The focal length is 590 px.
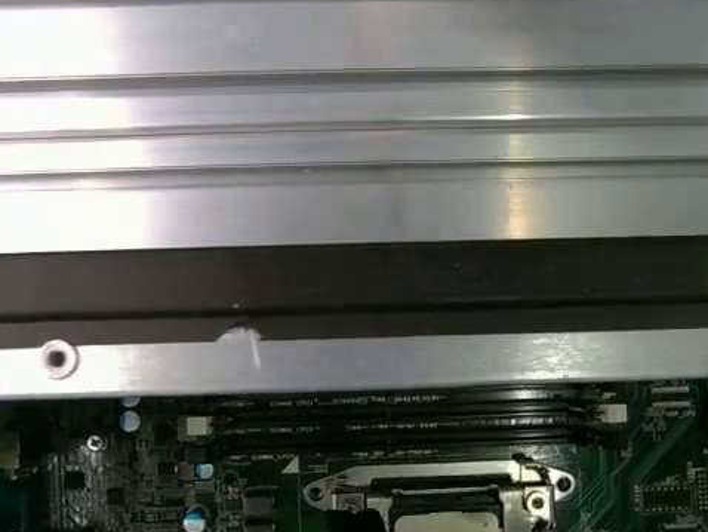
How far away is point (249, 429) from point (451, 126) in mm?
151

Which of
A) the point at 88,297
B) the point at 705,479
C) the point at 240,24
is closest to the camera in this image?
the point at 88,297

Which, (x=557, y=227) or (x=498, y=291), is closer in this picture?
(x=498, y=291)

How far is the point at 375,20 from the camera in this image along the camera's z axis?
259 mm

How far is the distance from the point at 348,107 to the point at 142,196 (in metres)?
0.096

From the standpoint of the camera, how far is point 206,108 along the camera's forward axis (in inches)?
9.86

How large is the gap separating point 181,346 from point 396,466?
164 mm

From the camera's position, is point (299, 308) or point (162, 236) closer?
point (299, 308)

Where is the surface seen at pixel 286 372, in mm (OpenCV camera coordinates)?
(-8, 13, 72)

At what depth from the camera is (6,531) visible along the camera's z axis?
194 mm

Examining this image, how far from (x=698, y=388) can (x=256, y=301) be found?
0.220 metres

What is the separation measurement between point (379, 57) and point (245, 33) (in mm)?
59

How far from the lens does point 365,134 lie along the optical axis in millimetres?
255

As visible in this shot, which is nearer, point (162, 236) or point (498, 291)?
point (498, 291)

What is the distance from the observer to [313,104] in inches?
10.01

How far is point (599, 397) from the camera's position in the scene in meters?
0.216

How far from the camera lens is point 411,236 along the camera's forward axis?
254 mm

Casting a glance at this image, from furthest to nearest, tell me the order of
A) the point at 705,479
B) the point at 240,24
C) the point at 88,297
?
the point at 240,24
the point at 705,479
the point at 88,297

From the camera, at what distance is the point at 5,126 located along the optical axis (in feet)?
0.799

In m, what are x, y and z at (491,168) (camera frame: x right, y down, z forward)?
(0.059, -0.042, 0.259)

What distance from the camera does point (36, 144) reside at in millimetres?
244

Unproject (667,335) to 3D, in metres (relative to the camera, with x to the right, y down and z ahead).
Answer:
(0.040, 0.009, 0.077)

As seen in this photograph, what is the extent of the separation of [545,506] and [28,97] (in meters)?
0.266
